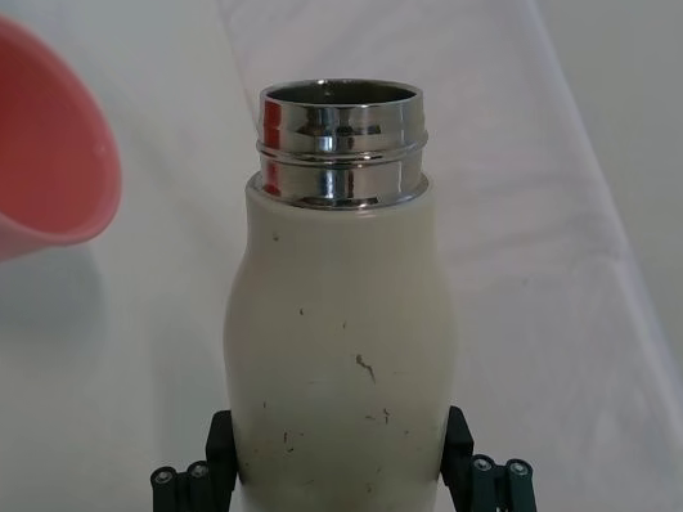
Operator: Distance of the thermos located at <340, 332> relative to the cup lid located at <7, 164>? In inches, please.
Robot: 5.3
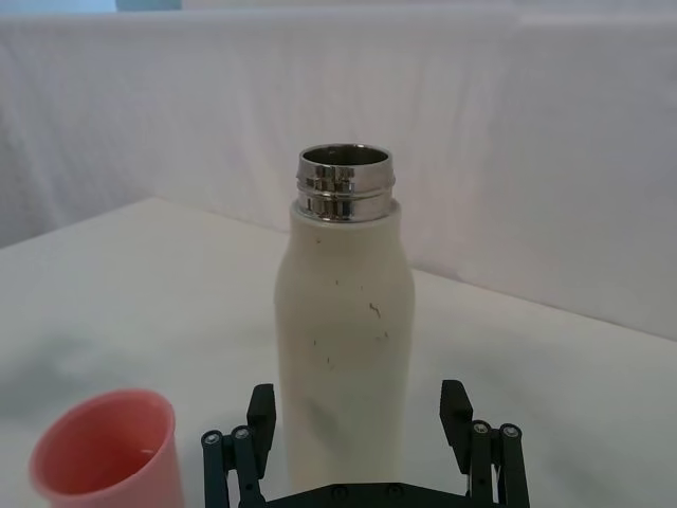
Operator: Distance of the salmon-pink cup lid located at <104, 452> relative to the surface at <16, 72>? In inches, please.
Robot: 36.8
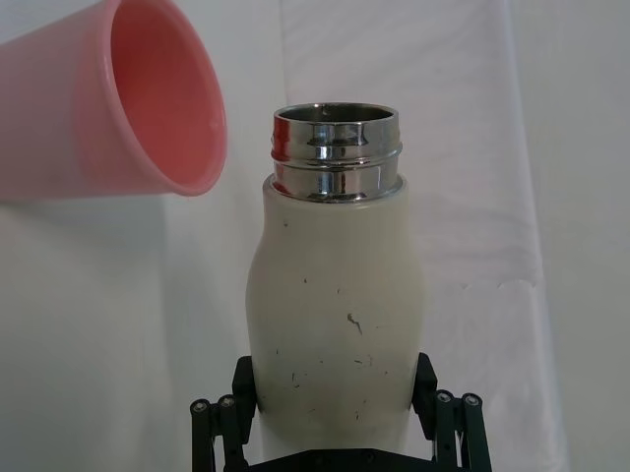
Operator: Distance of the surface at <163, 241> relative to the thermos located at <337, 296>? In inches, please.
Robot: 6.4
